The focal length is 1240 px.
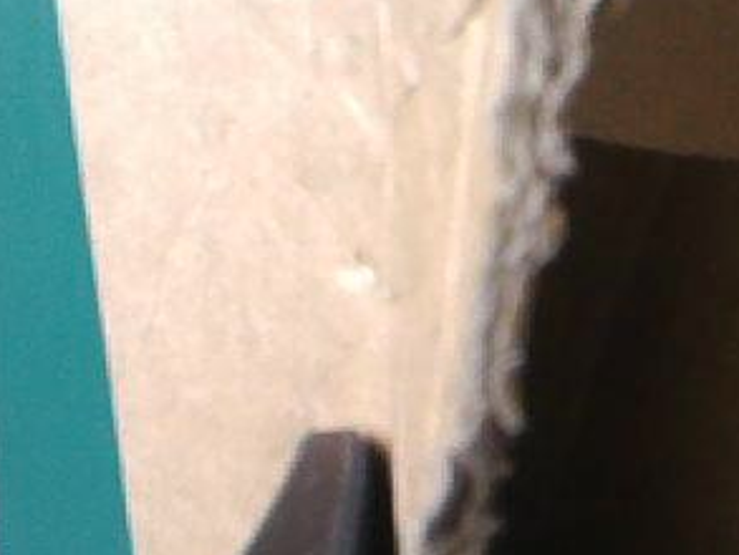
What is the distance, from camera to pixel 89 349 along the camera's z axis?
52.2 cm

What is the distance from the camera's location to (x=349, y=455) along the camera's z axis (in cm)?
11.0

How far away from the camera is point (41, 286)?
53.8cm

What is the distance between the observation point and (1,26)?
505mm
